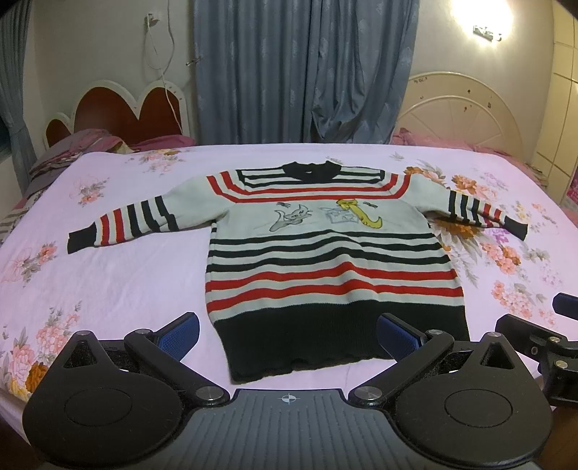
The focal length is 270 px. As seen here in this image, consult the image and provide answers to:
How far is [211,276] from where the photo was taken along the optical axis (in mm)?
388

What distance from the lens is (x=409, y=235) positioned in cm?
47.0

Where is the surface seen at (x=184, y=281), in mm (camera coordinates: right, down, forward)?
(-153, 49, 383)

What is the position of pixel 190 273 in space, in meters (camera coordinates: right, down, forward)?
(-0.148, 0.038, 0.395)

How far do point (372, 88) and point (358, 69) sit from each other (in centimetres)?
15.5

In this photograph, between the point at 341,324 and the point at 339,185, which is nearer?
the point at 341,324

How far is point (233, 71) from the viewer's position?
1.428 m

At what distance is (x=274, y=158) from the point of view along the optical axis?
723 mm

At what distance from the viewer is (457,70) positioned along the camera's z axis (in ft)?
4.413

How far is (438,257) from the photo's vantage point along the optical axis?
16.50 inches

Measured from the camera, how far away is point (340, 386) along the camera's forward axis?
0.268 metres

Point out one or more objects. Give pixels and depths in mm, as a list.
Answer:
- small striped sweater (325, 260): 411 mm
- pink floral sheet (108, 275): 380 mm
- cream round headboard (466, 109): 1522 mm
- heart-shaped headboard (123, 112): 1483 mm

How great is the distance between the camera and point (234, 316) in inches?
13.28

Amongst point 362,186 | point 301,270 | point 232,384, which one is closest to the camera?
point 232,384

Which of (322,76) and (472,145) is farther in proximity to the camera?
(472,145)

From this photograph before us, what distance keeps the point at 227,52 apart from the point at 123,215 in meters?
1.415

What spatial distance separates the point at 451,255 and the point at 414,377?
0.451m

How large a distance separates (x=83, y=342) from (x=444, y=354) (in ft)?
0.426
